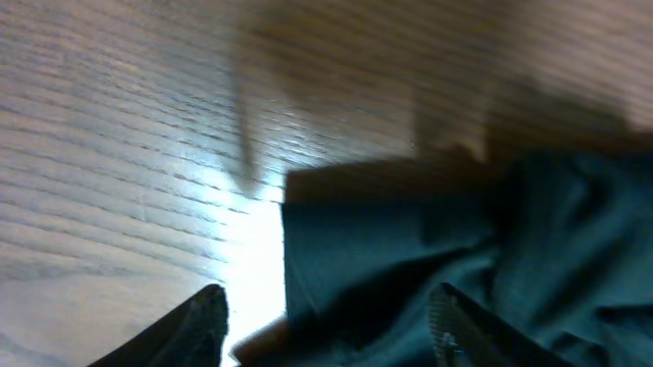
I need to know if the black garment located at [480, 234] is closer than 20 centimeters to the camera. Answer yes or no.
yes
How far from the camera would you say the wooden table located at [121, 133] is? (in centimeters)
11.2 centimeters
distance camera the spot at [273, 276]
(in centimeters)
13.7 centimeters
Depth of the spot at [513, 262] from the viewer? (in centimeters)
10.3 centimeters
